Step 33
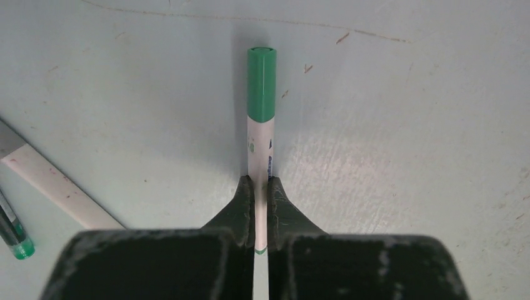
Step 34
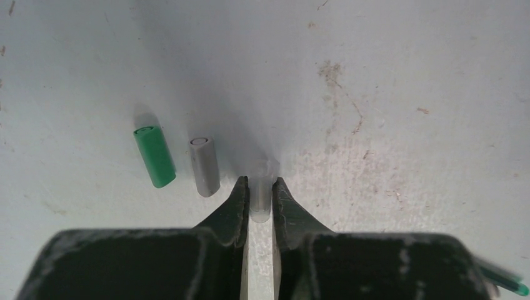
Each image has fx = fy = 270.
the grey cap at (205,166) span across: 13 millimetres.
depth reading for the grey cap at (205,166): 140 millimetres.
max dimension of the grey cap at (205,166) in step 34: 32 millimetres.
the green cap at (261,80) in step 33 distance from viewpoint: 113 millimetres.
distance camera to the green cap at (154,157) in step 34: 134 millimetres.
